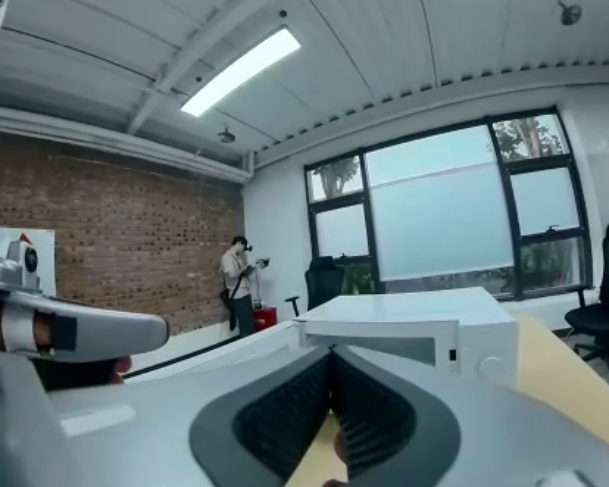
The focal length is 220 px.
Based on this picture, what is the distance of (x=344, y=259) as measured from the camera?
9.626ft

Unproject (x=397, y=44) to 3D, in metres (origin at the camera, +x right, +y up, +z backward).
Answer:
(0.745, 1.725, -1.420)

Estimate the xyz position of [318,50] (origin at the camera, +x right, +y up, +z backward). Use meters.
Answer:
(0.070, 1.644, -1.546)

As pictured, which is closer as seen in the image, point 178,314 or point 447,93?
point 447,93

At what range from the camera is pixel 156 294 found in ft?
8.091

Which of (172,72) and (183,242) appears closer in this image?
(172,72)

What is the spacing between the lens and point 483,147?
1.908 metres

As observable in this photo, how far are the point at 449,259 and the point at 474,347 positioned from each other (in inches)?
91.35

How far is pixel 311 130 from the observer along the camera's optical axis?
2842 mm

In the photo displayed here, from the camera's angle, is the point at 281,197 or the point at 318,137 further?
the point at 281,197

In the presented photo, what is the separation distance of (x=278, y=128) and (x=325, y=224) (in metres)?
1.459

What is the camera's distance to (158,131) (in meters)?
2.403

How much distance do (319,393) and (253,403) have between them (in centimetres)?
4.4

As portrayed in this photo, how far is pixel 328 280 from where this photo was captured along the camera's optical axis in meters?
2.575

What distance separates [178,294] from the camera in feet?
8.812

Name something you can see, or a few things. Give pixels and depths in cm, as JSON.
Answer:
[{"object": "microwave", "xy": [430, 311], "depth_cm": 38.6}]

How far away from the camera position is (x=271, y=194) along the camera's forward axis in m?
3.425

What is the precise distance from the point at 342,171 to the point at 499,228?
210.2cm
